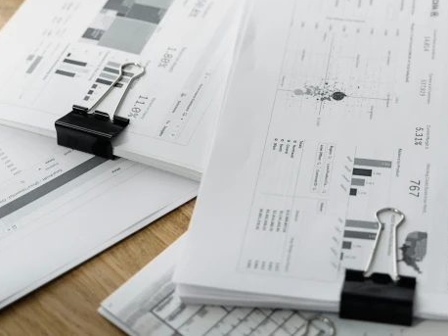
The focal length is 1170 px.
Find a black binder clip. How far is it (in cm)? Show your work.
Pixel: (380, 287)
Edges: (374, 321), (391, 208)
Size in the image = sqrt((391 - 374)**2 + (321 - 208)**2) = 114 px
Actual size ~ 5.0 cm
Distance from the camera = focal length * actual size / size in the image = 1170 * 5.0 / 114 = 51.3 cm
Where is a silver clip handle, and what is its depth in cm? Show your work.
Pixel: (392, 242)
Edges: (390, 207), (393, 281)
Size in the image = sqrt((393 - 390)**2 + (281 - 207)**2) = 74 px
Actual size ~ 3.3 cm
Distance from the camera = focal length * actual size / size in the image = 1170 * 3.3 / 74 = 52.2 cm
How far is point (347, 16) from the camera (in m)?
0.619
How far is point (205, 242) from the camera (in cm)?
53.0
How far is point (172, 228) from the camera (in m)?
0.556
